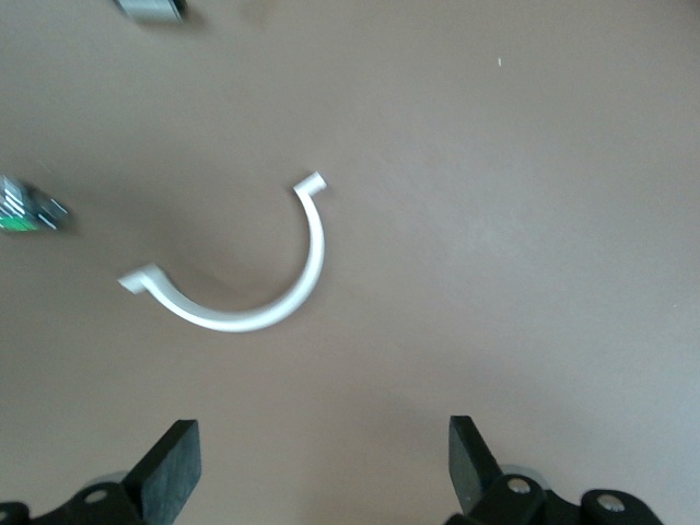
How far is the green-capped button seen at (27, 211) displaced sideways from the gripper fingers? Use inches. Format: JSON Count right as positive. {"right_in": -10.1}
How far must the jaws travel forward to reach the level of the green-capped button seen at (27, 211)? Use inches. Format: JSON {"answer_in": 7.4}
